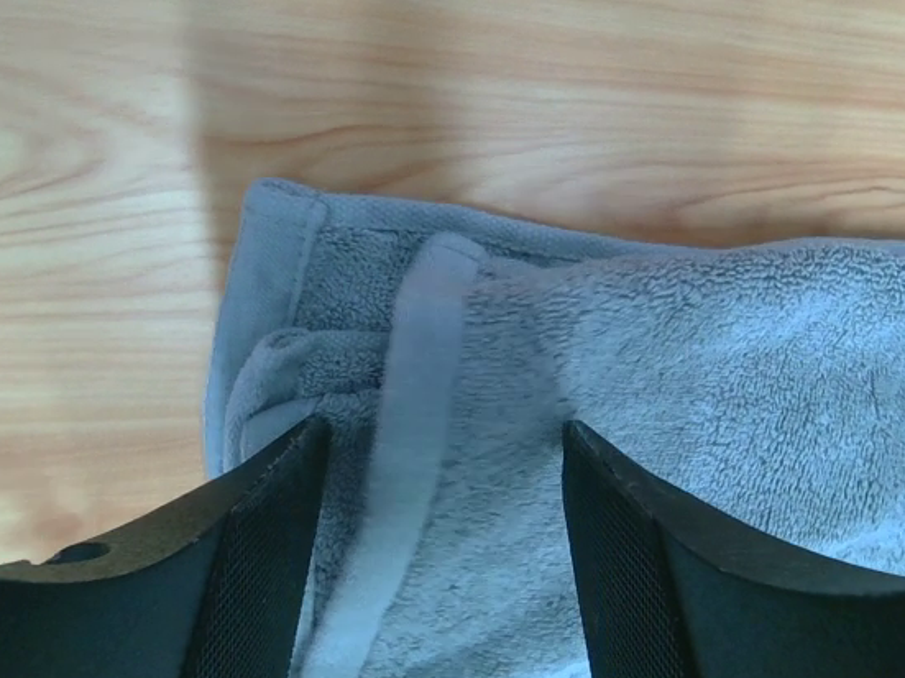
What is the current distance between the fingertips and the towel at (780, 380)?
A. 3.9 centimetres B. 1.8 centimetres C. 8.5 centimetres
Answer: C
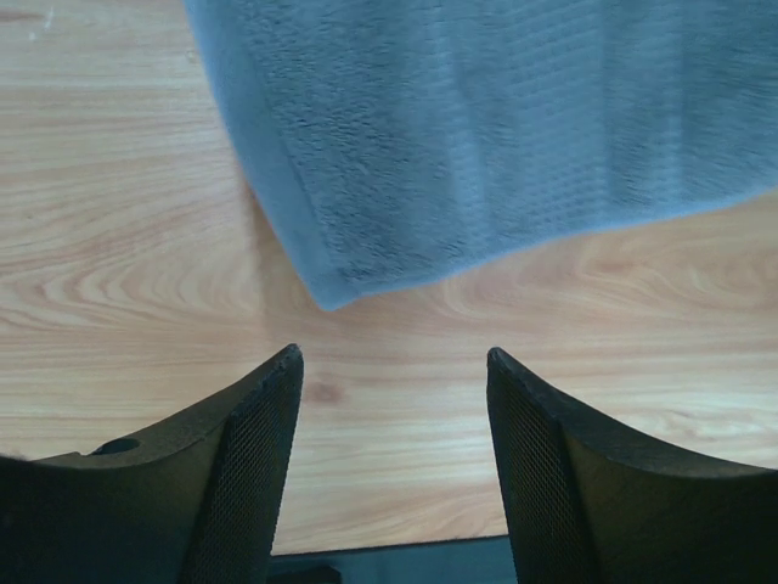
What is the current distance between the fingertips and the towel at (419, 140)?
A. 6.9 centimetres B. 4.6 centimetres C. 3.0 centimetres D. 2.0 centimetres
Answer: A
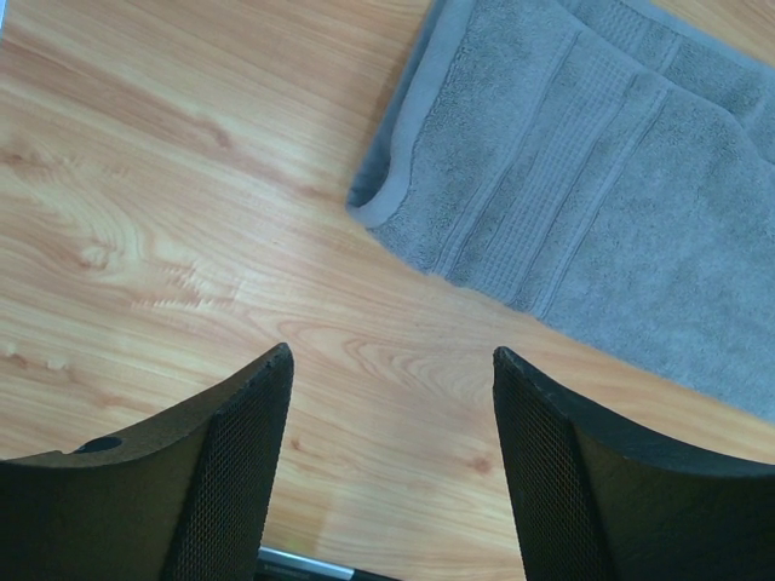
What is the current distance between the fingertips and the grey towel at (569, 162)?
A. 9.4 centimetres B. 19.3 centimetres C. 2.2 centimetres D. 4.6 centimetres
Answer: B
